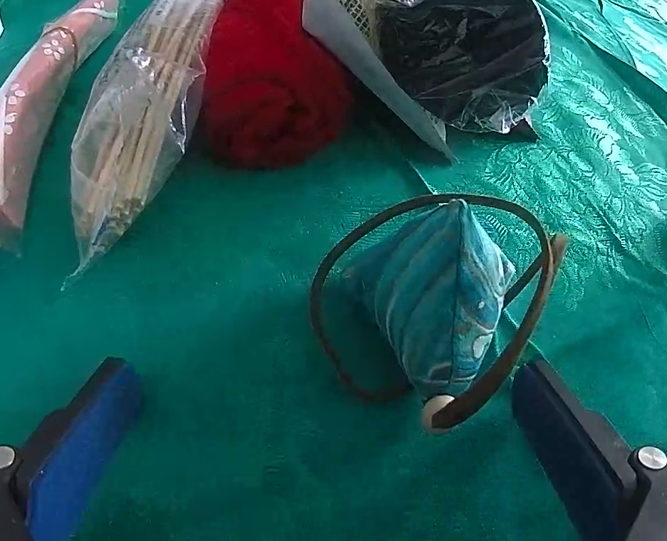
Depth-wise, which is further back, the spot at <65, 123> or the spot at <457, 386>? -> Given the spot at <65, 123> and the spot at <457, 386>, the farther one from the lens is the spot at <65, 123>.
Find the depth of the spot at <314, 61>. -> The estimated depth of the spot at <314, 61> from the camera is 5.3 inches.
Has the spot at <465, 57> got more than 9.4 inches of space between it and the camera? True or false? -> false
